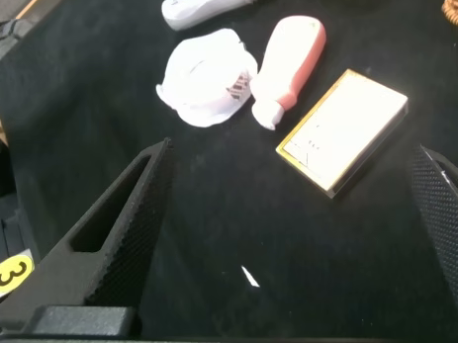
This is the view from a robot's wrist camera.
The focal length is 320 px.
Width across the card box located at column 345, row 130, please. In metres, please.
It's about 0.065m across.

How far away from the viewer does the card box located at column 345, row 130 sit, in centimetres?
Roughly 25.5cm.

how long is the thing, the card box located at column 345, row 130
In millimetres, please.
It's 95mm long.

